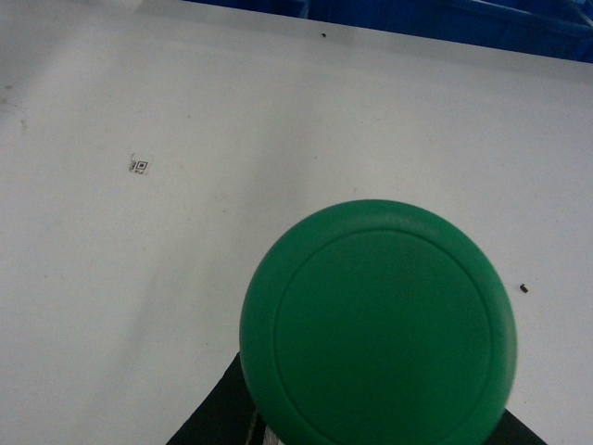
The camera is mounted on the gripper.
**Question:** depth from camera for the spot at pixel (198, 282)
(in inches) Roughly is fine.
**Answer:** 10

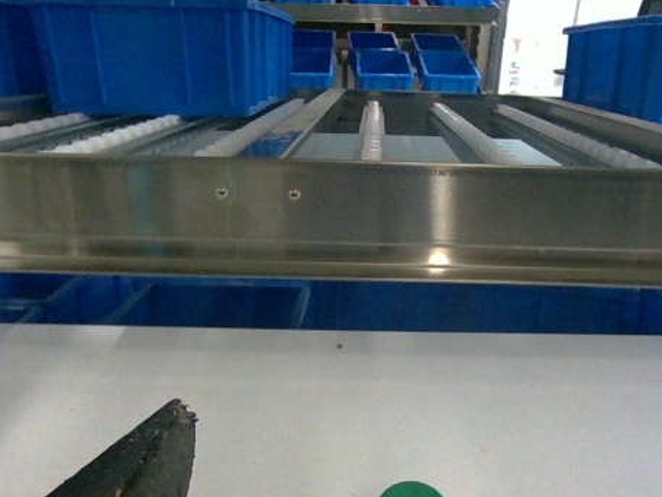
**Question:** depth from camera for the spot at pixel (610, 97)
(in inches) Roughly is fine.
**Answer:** 40

